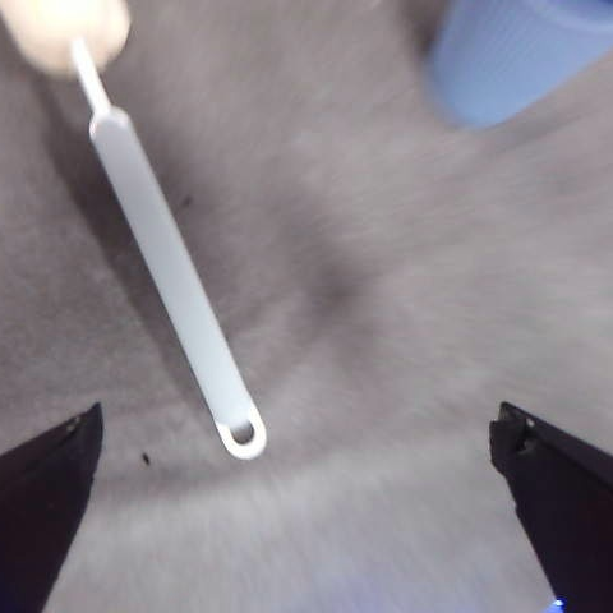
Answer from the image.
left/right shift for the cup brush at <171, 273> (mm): 58 to the left
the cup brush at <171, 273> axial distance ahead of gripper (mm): 133
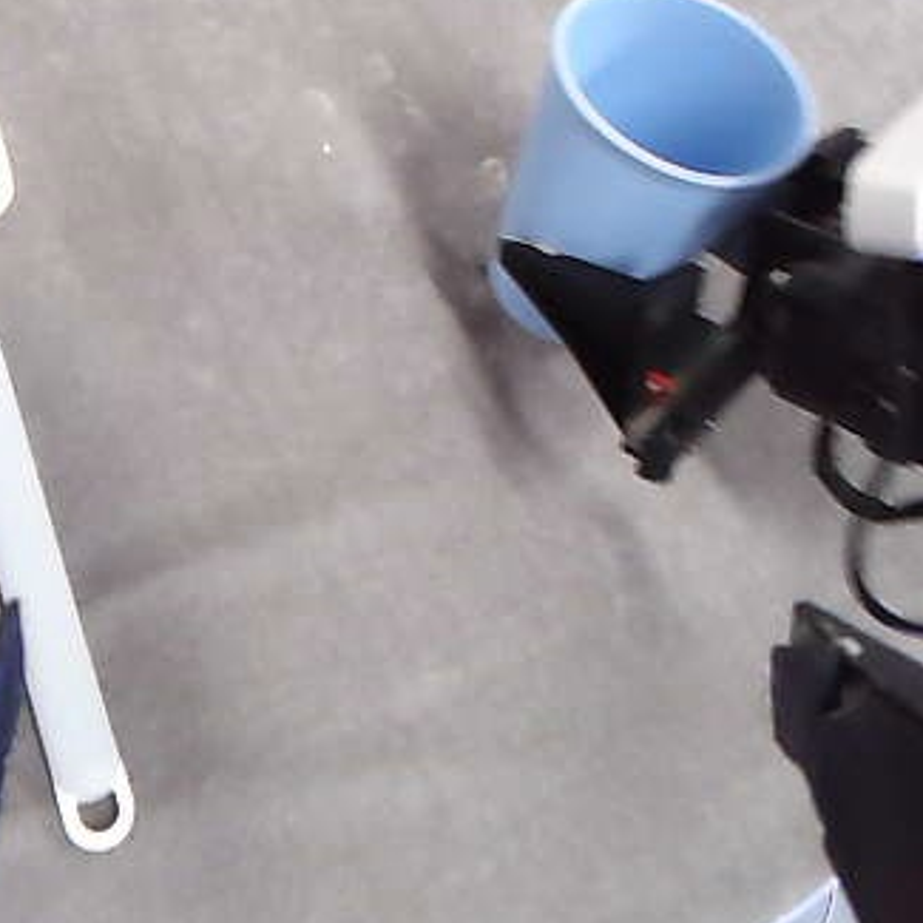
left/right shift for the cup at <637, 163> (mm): 67 to the right
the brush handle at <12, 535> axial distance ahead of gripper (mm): 215
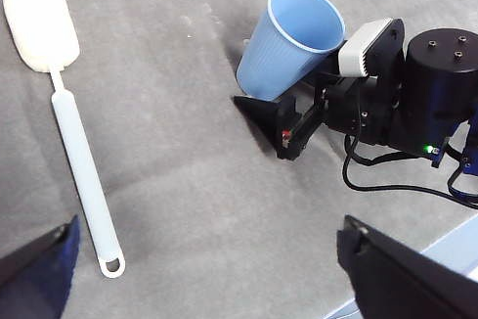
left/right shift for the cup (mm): 67 to the right
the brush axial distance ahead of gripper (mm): 225
